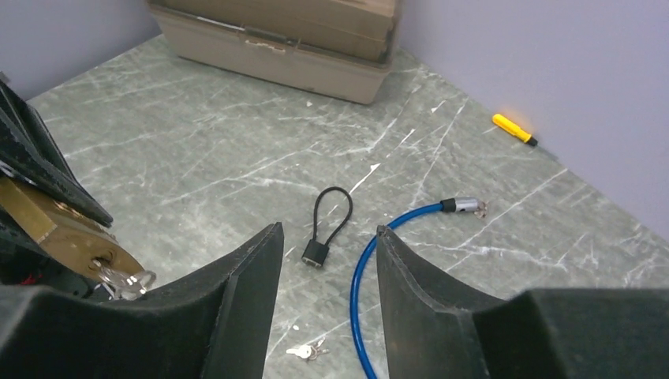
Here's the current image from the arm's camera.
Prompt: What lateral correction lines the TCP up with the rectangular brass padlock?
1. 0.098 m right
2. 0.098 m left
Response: 2

